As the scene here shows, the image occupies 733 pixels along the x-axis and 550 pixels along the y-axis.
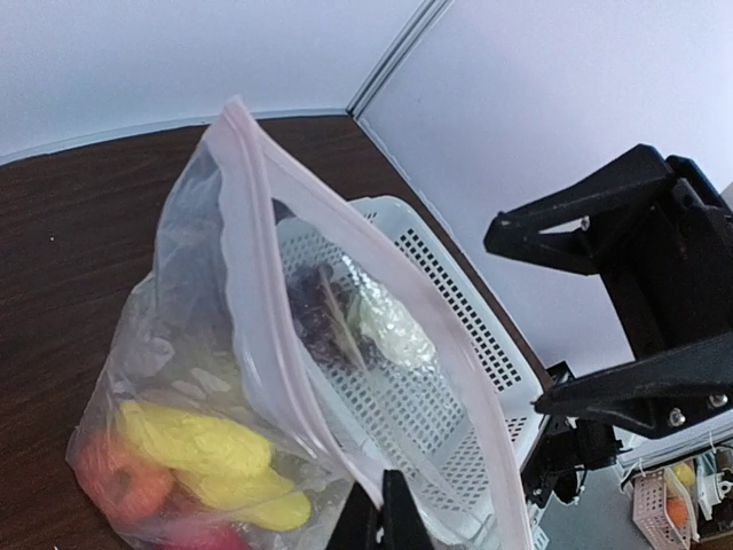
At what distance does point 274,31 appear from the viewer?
18.74 inches

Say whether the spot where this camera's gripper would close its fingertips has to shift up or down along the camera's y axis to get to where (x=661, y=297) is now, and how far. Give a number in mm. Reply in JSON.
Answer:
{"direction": "up", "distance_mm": 49}

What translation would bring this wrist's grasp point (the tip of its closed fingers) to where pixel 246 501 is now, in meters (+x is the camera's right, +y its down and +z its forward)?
(-0.092, 0.097, 0.138)

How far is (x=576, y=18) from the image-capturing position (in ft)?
1.58

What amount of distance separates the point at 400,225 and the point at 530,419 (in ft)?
0.98

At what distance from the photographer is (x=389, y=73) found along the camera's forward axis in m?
0.72

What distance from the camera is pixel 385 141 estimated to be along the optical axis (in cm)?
79.1

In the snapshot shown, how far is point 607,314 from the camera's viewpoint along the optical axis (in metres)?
0.64

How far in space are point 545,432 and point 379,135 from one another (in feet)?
2.20

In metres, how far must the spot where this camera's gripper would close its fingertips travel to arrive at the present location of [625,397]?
0.07

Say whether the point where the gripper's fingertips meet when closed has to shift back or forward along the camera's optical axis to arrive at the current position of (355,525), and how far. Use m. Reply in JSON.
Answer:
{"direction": "back", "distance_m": 0.027}

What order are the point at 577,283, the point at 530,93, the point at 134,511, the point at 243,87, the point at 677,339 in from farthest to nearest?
the point at 577,283
the point at 530,93
the point at 243,87
the point at 134,511
the point at 677,339

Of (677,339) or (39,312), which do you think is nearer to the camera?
(677,339)

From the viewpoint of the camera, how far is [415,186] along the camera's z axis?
78.2cm

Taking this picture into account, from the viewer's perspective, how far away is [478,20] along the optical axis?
1.910 ft

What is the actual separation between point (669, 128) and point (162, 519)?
2.627ft

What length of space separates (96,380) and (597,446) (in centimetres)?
61.2

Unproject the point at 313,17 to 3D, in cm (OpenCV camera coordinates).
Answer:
(-9.8, -42.0, 49.7)

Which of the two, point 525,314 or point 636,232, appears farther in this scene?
point 525,314

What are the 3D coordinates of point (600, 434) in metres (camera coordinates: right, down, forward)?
(0.319, 0.210, 0.457)

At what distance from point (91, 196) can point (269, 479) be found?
378 millimetres

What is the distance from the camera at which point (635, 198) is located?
4.73 inches

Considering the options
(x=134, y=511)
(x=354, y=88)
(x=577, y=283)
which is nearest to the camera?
(x=134, y=511)

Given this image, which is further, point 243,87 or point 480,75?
point 480,75

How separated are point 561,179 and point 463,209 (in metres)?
0.21

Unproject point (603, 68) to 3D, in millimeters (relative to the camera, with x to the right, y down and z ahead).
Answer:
(375, -361, 491)

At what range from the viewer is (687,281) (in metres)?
0.11
